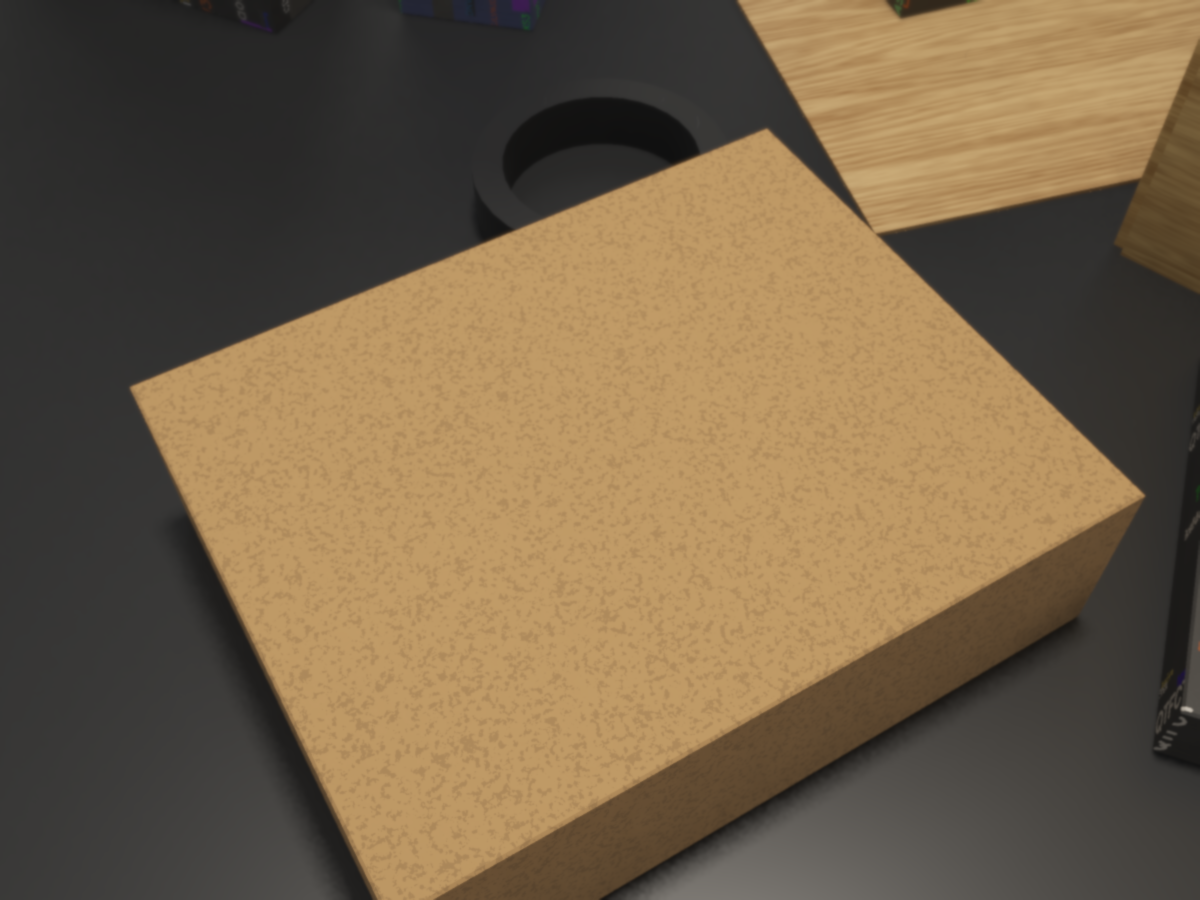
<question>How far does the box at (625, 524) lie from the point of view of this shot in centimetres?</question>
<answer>Roughly 35.2 centimeters.</answer>
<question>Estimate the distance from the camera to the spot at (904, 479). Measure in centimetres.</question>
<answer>Roughly 36.0 centimeters.</answer>
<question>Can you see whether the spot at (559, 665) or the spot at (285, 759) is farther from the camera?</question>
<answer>The spot at (285, 759).</answer>
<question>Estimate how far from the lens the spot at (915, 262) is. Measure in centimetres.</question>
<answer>Roughly 50.2 centimeters.</answer>
